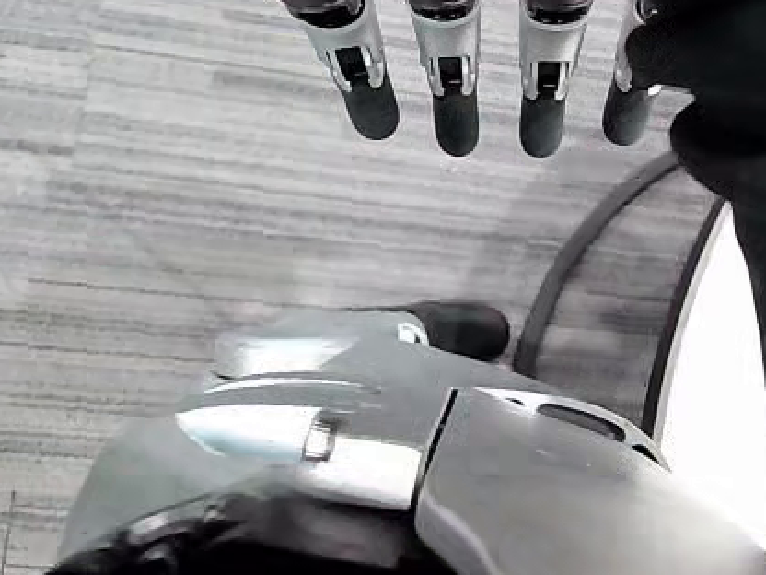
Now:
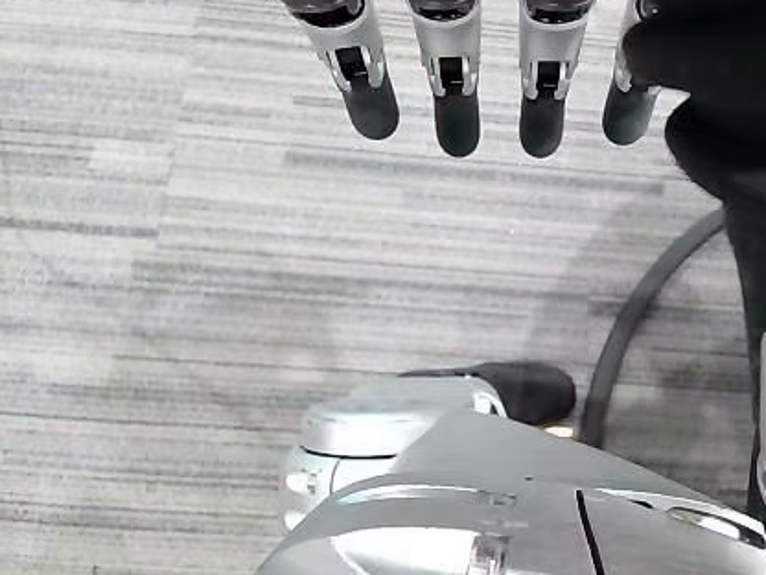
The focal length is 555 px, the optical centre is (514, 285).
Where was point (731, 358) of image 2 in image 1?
[661, 304]
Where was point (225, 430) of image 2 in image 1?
[149, 359]
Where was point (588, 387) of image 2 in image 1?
[522, 328]
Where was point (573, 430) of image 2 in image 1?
[505, 367]
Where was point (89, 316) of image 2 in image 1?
[0, 236]
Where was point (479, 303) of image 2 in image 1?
[418, 240]
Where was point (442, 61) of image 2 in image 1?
on the gripper
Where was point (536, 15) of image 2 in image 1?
on the gripper
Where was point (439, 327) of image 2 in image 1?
[375, 263]
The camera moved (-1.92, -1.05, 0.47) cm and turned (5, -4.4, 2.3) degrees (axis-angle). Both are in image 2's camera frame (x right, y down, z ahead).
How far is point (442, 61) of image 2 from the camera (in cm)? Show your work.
Match in image 1: it moves with the camera, so can't triangulate
Depth by eye: about 16.3 cm
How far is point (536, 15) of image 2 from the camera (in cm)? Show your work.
Match in image 1: it moves with the camera, so can't triangulate
Depth by eye: about 15.0 cm
